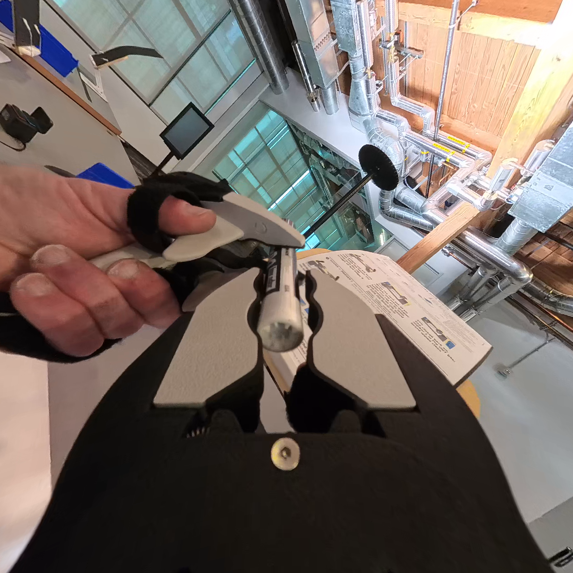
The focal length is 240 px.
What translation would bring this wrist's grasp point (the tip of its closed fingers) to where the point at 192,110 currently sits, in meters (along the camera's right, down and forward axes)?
(-0.622, -1.152, 1.441)

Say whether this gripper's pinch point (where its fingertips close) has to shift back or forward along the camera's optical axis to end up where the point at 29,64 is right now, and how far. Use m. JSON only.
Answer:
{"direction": "forward", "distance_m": 0.956}

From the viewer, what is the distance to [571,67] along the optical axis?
1390 mm

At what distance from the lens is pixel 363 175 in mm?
3509

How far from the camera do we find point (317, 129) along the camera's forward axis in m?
3.762

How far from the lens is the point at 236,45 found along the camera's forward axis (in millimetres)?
4056

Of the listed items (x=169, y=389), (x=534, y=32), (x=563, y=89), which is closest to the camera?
(x=169, y=389)

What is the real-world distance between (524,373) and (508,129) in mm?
3316

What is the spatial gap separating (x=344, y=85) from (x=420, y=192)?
200.2cm

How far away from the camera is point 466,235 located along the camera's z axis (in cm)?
265.5

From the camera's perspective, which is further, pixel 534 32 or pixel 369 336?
pixel 534 32

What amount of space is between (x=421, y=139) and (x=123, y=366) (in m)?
3.449

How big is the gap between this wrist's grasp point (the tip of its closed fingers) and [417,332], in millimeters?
307

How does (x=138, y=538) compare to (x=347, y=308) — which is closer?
(x=138, y=538)

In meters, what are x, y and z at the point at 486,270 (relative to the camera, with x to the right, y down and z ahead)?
(2.321, -0.189, 2.797)

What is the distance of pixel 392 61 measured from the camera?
254.3 cm

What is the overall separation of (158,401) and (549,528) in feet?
24.204

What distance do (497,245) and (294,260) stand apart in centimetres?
337.1

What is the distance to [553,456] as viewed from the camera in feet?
10.141

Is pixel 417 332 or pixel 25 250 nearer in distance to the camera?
pixel 25 250

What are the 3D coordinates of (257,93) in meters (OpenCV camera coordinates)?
(-0.531, -3.487, 4.345)

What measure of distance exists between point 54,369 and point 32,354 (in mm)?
173

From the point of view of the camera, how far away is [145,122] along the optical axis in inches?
159.63

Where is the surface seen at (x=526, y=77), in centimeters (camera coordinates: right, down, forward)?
(208.3, -181.3, 208.8)

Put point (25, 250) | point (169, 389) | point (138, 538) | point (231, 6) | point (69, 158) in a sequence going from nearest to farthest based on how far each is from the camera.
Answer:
point (138, 538) < point (169, 389) < point (25, 250) < point (69, 158) < point (231, 6)

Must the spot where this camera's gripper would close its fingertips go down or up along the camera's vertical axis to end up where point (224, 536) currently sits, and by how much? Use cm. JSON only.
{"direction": "down", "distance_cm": 4.9}

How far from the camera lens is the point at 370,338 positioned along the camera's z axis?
8.4 cm
